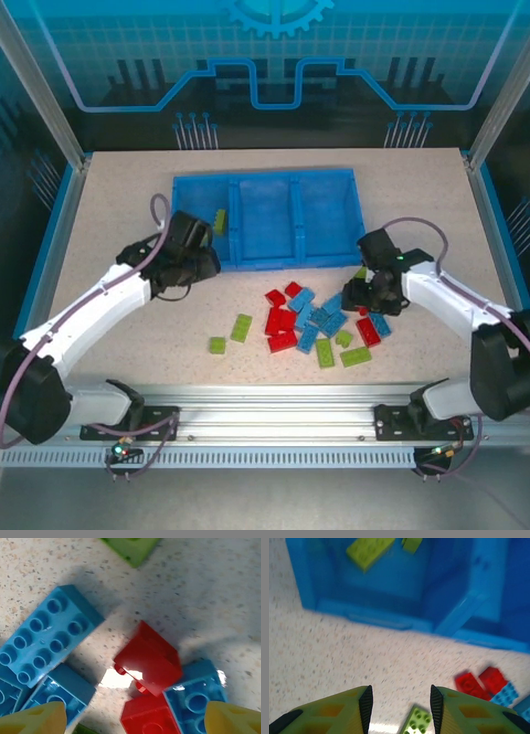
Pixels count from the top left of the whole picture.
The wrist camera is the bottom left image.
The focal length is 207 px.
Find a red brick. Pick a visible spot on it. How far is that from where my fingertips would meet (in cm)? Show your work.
Where the fingertips would meet: pixel (134, 711), depth ≈ 9.3 cm
Red brick: pixel (147, 659), depth ≈ 10.2 cm
Ahead = object depth - fingertip depth = 10.2 - 9.3 = 0.9 cm
Right of the fingertips ≈ 0.6 cm
Down from the fingertips ≈ -2.3 cm
Straight-line distance = √(ahead² + right² + down²) = √(0.9² + 0.6² + (-2.3)²) = 2.5 cm
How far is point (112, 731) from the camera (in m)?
0.16
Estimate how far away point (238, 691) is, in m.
0.13
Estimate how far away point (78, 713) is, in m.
0.13
